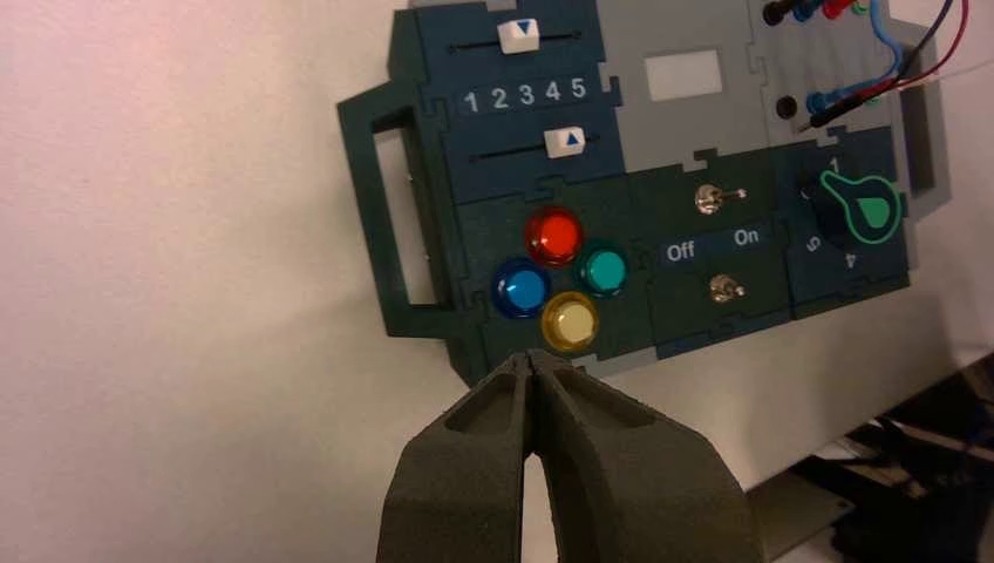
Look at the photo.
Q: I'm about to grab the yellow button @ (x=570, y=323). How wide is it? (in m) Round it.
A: 0.03m.
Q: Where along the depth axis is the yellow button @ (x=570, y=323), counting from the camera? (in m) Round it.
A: 0.27m.
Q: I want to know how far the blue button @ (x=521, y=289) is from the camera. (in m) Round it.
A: 0.26m.
